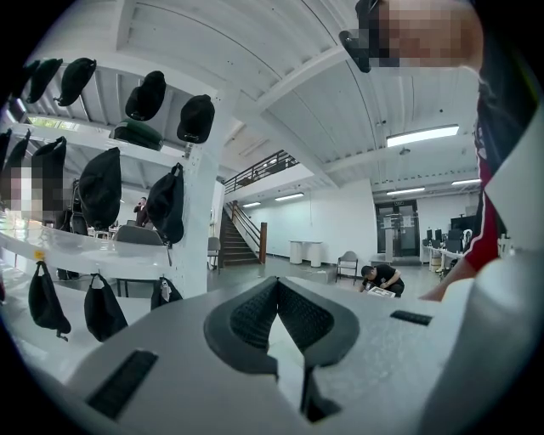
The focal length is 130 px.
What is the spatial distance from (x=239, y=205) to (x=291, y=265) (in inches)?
120.65

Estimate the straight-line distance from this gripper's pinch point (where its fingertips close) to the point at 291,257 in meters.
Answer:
3.984

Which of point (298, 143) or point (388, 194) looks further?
point (388, 194)

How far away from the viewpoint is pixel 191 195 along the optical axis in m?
0.457

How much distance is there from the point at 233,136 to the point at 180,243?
417.4 cm

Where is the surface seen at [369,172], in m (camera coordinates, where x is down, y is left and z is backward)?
(-1.121, -2.553, -2.880)

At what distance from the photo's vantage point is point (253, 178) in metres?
4.566

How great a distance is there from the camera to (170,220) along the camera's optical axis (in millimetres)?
341

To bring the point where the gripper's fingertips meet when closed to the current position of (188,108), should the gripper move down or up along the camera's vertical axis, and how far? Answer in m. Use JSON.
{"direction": "up", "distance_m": 0.485}

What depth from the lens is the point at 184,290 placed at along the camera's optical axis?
1.288 feet

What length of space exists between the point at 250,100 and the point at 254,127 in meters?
0.360

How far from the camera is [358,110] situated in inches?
51.24

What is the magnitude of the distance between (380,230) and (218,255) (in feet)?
17.578

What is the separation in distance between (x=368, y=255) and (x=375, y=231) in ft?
2.125

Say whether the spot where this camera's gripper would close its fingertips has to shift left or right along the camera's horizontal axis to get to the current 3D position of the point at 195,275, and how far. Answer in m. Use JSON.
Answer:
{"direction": "left", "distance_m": 0.575}

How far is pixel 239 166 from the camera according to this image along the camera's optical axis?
195.84 inches

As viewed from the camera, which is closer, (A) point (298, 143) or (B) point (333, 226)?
(A) point (298, 143)

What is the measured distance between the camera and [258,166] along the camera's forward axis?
4652 mm

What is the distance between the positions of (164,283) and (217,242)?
6.964 ft

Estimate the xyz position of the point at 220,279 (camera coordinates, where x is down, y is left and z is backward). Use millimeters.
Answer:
(1220, 992, -2140)

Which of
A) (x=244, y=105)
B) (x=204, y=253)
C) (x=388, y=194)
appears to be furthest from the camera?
(x=388, y=194)

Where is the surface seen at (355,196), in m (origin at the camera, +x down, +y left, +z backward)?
(-0.513, -2.324, -3.266)

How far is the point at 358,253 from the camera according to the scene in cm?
298.3

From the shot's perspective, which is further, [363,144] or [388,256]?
[388,256]

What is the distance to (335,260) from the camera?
331.1 cm

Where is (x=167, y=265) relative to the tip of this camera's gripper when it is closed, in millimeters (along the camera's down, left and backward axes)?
(129, 387, -255)

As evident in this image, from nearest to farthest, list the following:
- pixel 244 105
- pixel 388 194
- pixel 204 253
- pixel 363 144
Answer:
pixel 204 253 → pixel 244 105 → pixel 363 144 → pixel 388 194
